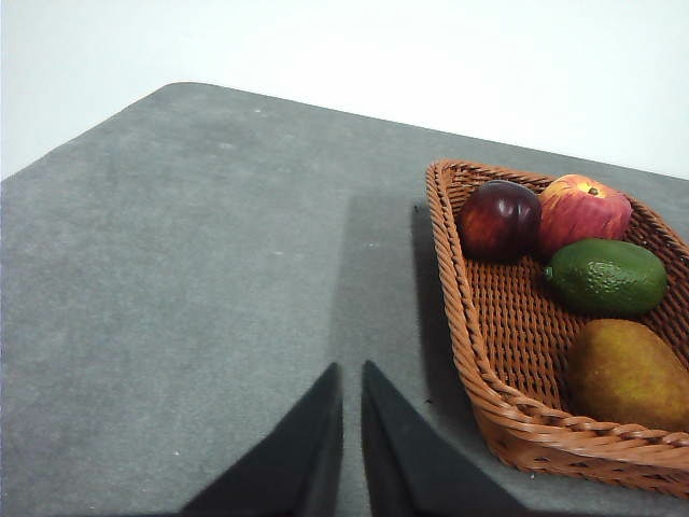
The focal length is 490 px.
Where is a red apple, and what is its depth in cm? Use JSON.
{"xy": [582, 211], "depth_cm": 36.7}
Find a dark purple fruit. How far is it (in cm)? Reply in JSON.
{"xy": [501, 219], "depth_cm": 36.5}
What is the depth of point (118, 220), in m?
0.369
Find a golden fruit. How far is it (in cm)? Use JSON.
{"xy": [627, 374], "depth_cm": 24.7}
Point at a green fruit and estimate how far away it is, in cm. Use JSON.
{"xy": [605, 276], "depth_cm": 33.0}
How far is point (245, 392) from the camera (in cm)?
25.6
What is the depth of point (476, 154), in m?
0.651
